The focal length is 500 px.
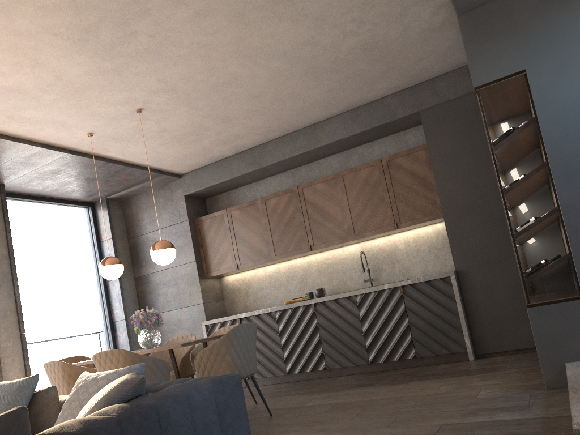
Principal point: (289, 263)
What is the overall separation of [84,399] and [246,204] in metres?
4.32

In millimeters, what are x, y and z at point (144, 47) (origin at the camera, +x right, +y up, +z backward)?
(-1120, 1659, -3842)

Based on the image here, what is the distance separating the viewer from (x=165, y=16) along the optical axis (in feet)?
11.6

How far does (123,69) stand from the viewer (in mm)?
4094

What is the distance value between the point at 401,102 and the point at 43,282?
16.4 feet

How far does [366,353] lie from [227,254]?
2398mm

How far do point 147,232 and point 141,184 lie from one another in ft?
2.49

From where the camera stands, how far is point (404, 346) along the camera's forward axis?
5536 mm

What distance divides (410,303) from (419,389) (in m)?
1.42

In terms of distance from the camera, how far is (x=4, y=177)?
5770mm

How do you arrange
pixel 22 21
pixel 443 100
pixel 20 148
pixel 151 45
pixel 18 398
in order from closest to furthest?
pixel 18 398 → pixel 22 21 → pixel 151 45 → pixel 20 148 → pixel 443 100

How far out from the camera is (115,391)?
2.32 meters

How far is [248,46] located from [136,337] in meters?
4.71

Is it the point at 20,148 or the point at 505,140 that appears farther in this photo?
the point at 20,148

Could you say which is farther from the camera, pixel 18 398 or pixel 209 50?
pixel 209 50

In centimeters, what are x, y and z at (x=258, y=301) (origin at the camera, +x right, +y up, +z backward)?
(-45, -54, -709)

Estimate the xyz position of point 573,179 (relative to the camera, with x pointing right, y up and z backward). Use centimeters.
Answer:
(190, 56, -335)

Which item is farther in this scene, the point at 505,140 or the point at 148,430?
the point at 505,140

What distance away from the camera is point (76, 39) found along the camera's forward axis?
359 centimetres

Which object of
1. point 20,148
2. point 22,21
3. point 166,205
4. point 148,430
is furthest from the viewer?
point 166,205

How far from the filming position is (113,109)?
4755mm

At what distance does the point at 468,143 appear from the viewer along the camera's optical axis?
527 cm

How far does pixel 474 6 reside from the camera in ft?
11.9
